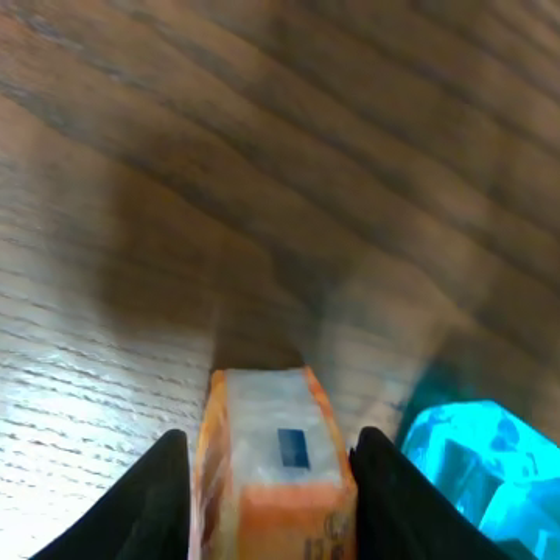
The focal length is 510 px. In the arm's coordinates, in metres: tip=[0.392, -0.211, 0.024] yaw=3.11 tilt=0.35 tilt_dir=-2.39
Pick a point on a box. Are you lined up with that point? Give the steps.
Box: pixel (282, 465)
Where the gripper would land: (257, 459)
Gap right in the picture ≈ 0.000 m
Gap up in the picture ≈ 0.009 m
Picture right, in the arm's axes = (cos(yaw), sin(yaw)) = (cos(3.11), sin(3.11)) = (-1.000, 0.032)
Picture up, in the arm's axes = (-sin(yaw), cos(yaw)) = (-0.032, -1.000)
Move = gap right * picture right + gap up * picture up = 0.000 * (-1.000, 0.032) + 0.009 * (-0.032, -1.000) = (0.000, -0.009) m
Target = tip + move = (0.392, -0.211) + (0.000, -0.009) = (0.392, -0.220) m
Length of the move = sqrt(0.000^2 + (-0.009)^2) = 0.009 m
Lined up (within 0.02 m)? 0.009 < 0.02, so yes
